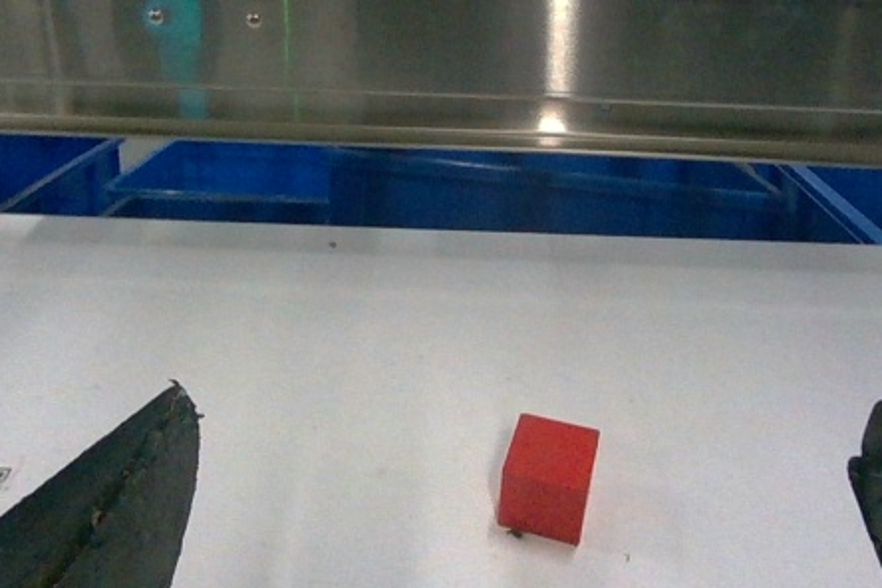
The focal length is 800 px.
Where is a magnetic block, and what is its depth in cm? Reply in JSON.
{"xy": [553, 479], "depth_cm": 32.1}
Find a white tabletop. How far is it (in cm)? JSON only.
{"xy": [402, 344], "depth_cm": 44.7}
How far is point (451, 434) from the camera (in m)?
0.387
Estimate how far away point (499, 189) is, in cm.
81.6
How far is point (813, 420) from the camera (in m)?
0.403
